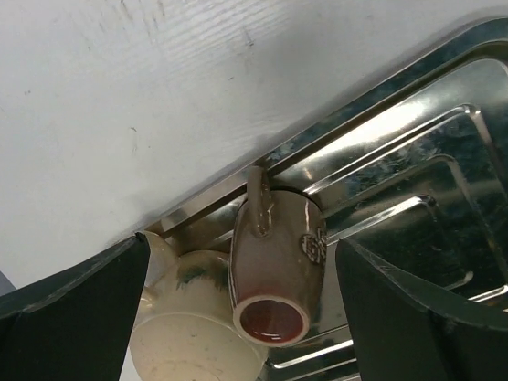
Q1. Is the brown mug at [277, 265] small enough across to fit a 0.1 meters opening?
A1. Yes.

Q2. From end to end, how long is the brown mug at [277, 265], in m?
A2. 0.102

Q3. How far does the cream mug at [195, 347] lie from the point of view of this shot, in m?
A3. 0.217

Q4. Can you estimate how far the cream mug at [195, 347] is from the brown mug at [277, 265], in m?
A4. 0.075

